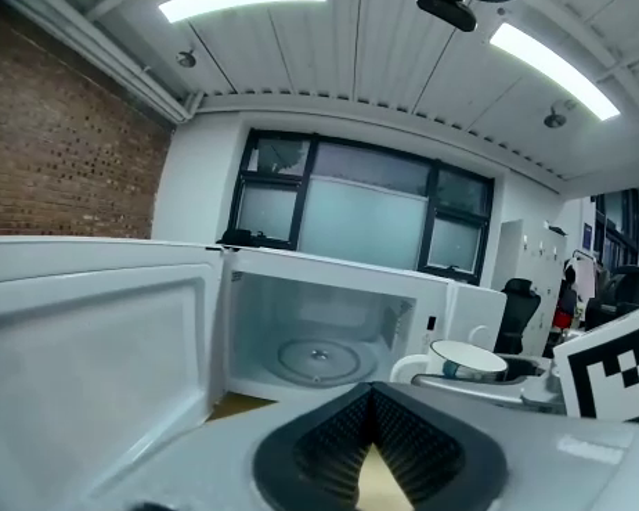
> So which is further, the spot at <367, 357> or the spot at <558, 261>? Reply in plain English.
The spot at <558, 261>.
> Find the distance between the spot at <281, 215> and the camera. Reply in plain English.
Roughly 2.72 m.
> The spot at <281, 215> is how far from the spot at <558, 261>? Reply in plain English.
About 3.58 m apart.
> how far is the spot at <300, 226> from the spot at <304, 204> in real life
Reply in plain English.
Close to 0.29 m.
